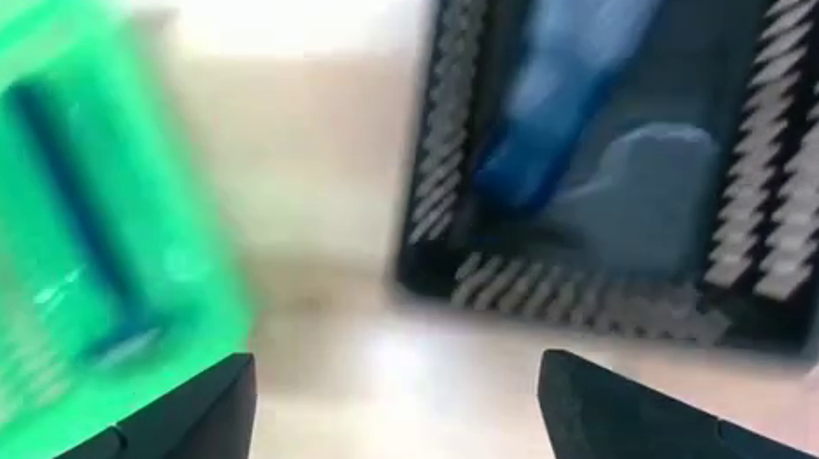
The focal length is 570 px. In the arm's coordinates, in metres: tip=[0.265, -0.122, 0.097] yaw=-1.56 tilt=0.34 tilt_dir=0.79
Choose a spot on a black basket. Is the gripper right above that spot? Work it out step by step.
Black basket: pixel (640, 149)
Where the gripper would land: (452, 303)
Offset right in the picture ≈ 0.058 m
Offset up in the picture ≈ 0.052 m
Picture right, in the arm's axes = (cos(yaw), sin(yaw)) = (cos(-1.56), sin(-1.56)) = (0.011, -1.000)
Picture up, in the arm's axes = (-sin(yaw), cos(yaw)) = (1.000, 0.011)
Move = offset right · picture right + offset up · picture up = 0.058 · (0.011, -1.000) + 0.052 · (1.000, 0.011) = (0.053, -0.057) m
Goal = tip + move = (0.265, -0.122) + (0.053, -0.057) = (0.318, -0.179) m
Distance to move = √(0.053² + (-0.057)²) = 0.078 m
Lined up (within 0.02 m)? 0.078 ≥ 0.02, so no
